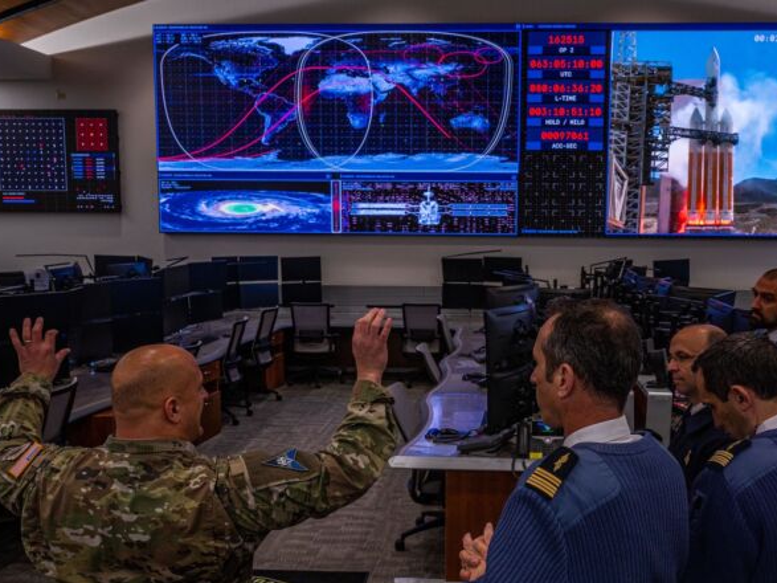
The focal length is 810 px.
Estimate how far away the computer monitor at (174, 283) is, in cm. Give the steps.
Edges: (174, 264), (174, 297)
Real size: about 27.0 cm
Size in pixels = 297 - 264 = 33 px
Depth = focal length * real size / size in pixels = 810 * 27.0 / 33 = 662.7 cm
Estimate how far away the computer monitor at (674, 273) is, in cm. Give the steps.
Edges: (652, 272), (690, 272)
Real size: about 39.1 cm
Size in pixels = 690 - 652 = 38 px
Depth = focal length * real size / size in pixels = 810 * 39.1 / 38 = 833.4 cm
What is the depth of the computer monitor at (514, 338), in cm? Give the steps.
Edges: (510, 305), (510, 370)
Real size: about 26.1 cm
Size in pixels = 370 - 305 = 65 px
Depth = focal length * real size / size in pixels = 810 * 26.1 / 65 = 325.2 cm
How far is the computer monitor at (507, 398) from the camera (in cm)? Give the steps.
Edges: (531, 365), (486, 432)
Real size: about 31.5 cm
Size in pixels = sqrt((531 - 486)^2 + (432 - 365)^2) = 81 px
Depth = focal length * real size / size in pixels = 810 * 31.5 / 81 = 315.0 cm
